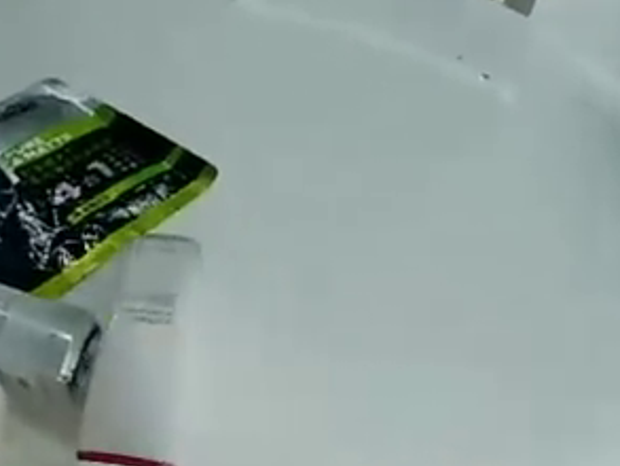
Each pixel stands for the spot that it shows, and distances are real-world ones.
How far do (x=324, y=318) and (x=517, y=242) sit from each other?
14.1 centimetres

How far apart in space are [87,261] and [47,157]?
76 mm

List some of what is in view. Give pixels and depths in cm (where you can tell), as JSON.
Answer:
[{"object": "small clear bottle", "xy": [7, 320]}, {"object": "white tube", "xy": [130, 416], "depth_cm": 10.8}]

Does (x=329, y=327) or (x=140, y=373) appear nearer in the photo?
(x=140, y=373)

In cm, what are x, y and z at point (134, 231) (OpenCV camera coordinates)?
(-7.5, -0.1, 18.1)

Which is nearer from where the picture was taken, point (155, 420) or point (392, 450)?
point (155, 420)

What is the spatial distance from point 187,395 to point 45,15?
39.6 cm

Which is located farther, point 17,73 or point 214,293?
point 17,73

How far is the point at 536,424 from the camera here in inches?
6.63

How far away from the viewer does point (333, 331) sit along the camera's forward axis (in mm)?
174

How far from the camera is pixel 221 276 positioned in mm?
179

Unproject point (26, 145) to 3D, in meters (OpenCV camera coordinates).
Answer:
(-0.149, -0.053, 0.203)

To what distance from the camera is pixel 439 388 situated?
16.8 cm

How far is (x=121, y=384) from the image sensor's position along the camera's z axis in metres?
0.113

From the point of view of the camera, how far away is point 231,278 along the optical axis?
0.179 meters

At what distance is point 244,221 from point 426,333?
9.5cm

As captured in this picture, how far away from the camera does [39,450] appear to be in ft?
0.369

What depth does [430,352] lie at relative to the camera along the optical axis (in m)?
0.179
